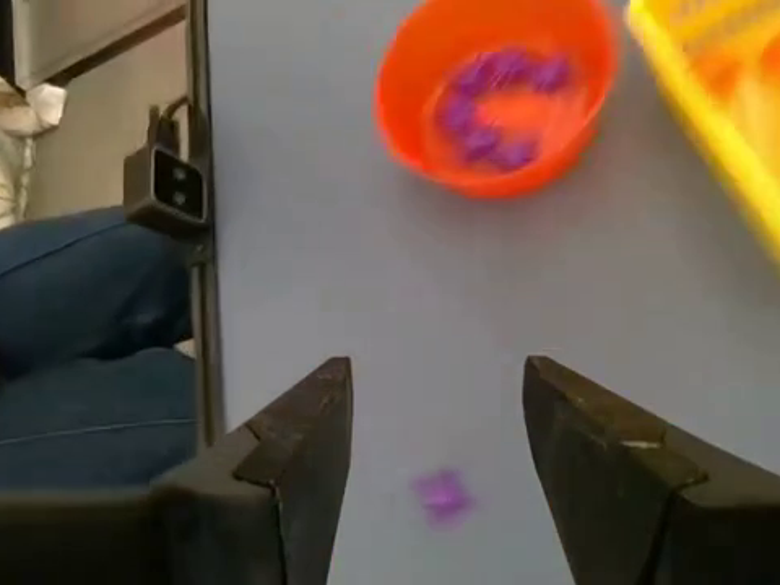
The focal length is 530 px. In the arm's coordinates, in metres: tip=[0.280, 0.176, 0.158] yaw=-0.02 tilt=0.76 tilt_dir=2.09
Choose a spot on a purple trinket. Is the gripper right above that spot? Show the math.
Purple trinket: at (441, 494)
Spot straight below the gripper: (562, 415)
Error right in the picture: about -0.060 m
Error up in the picture: about -0.038 m
Picture right, in the arm's axes = (cos(yaw), sin(yaw)) = (cos(-0.02), sin(-0.02)) = (1.000, -0.020)
Picture up, in the arm's axes = (-sin(yaw), cos(yaw)) = (0.020, 1.000)
Move = error right * picture right + error up * picture up = -0.060 * (1.000, -0.020) + (-0.038) * (0.020, 1.000) = (-0.061, -0.037) m
New position = tip + move = (0.280, 0.176) + (-0.061, -0.037) = (0.219, 0.139) m
Length of the move = sqrt((-0.061)^2 + (-0.037)^2) = 0.071 m
Lined up (within 0.02 m)? 0.071 >= 0.02, so no
